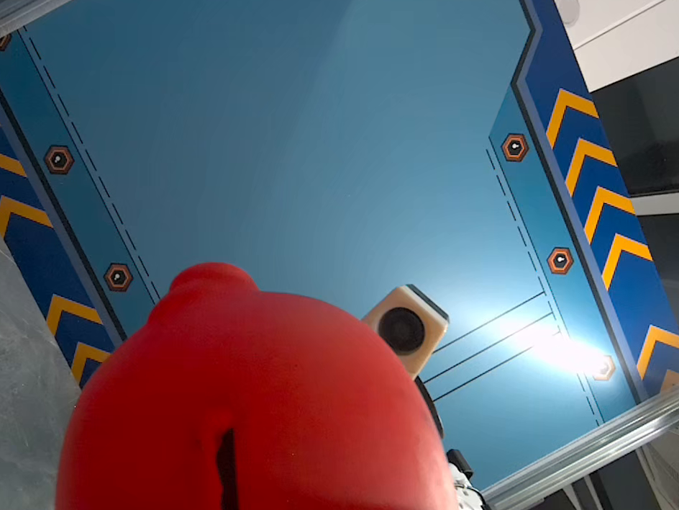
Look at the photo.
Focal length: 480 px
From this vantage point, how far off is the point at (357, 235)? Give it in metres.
0.829 meters.
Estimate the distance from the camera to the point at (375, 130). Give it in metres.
0.829 meters.
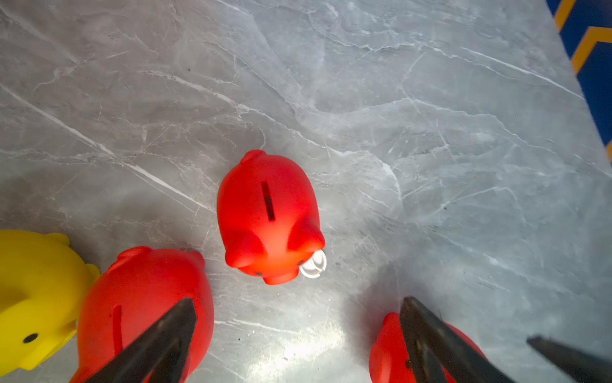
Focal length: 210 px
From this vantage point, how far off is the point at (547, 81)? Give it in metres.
0.353 meters.
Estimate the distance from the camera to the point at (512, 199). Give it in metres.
0.323 meters.
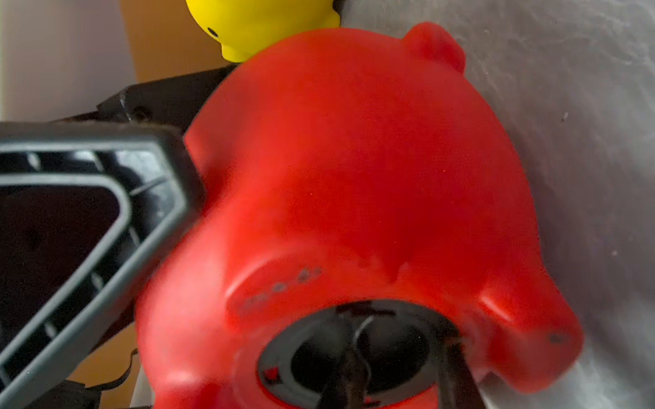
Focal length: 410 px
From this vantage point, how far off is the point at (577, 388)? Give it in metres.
0.107 meters.
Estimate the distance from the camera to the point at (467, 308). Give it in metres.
0.081 meters.
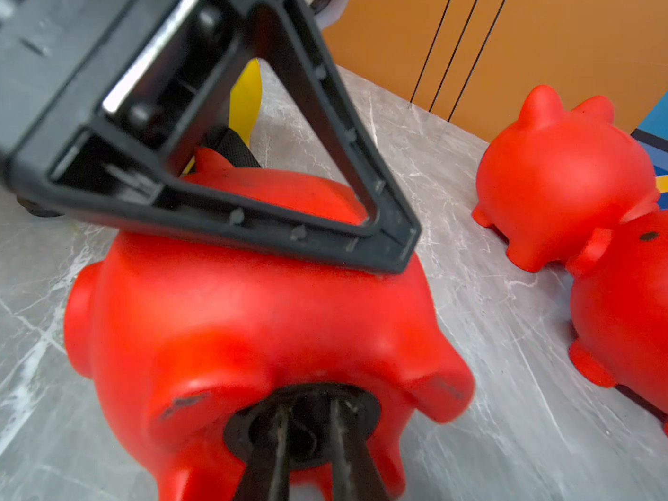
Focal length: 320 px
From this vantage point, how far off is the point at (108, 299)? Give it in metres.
0.075 meters.
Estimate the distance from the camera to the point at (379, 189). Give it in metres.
0.082 meters.
